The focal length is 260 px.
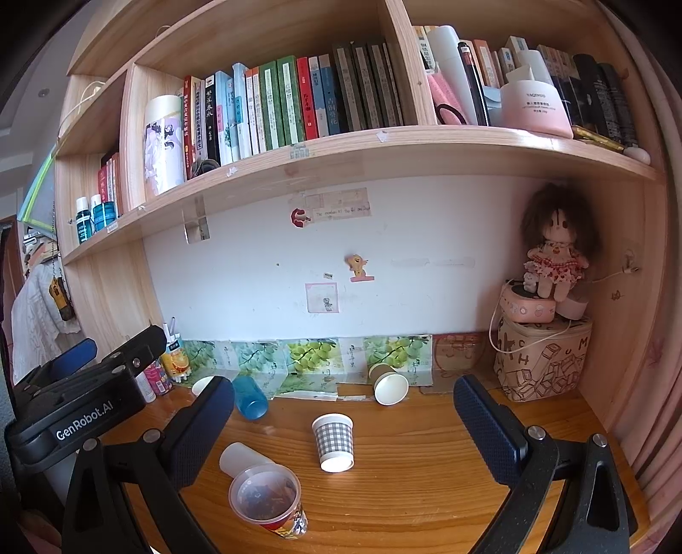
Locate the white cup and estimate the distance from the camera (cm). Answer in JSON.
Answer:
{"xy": [241, 458], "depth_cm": 35.0}

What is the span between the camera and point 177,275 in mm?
641

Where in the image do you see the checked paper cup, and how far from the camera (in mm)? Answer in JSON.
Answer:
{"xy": [333, 441], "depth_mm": 375}

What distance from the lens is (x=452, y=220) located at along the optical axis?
0.477 meters

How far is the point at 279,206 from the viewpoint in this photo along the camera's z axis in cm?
52.9

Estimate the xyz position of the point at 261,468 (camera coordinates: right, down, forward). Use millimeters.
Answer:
(-107, 214, 277)

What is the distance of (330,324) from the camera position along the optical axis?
606 millimetres

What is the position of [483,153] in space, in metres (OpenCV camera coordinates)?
(0.146, -0.157, 0.218)

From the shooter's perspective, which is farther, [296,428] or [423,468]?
[296,428]

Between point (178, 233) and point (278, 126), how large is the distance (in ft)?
1.474

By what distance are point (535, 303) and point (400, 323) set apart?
0.294 meters

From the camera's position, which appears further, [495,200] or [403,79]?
[495,200]

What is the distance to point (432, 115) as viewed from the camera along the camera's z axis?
0.188 m

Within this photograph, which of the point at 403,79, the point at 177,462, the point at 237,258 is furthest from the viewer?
the point at 237,258

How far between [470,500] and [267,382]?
1.785ft

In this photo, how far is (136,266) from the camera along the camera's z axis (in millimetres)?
599

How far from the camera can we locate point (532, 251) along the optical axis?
0.414 meters

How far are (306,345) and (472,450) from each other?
1.452ft

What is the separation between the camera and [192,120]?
31.2 centimetres

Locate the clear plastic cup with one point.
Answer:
[267,497]

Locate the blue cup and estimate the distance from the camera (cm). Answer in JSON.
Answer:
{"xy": [250, 396], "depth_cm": 51.1}
